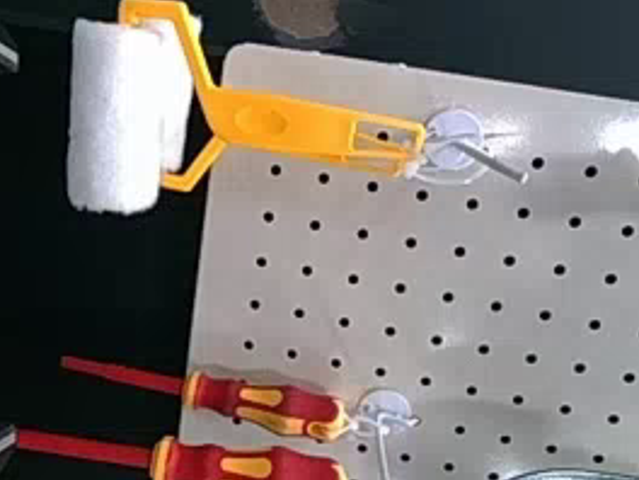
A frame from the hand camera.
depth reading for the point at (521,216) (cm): 32
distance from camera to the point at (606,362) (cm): 34
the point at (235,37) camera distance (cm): 32
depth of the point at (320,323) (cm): 34
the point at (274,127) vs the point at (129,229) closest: point at (274,127)
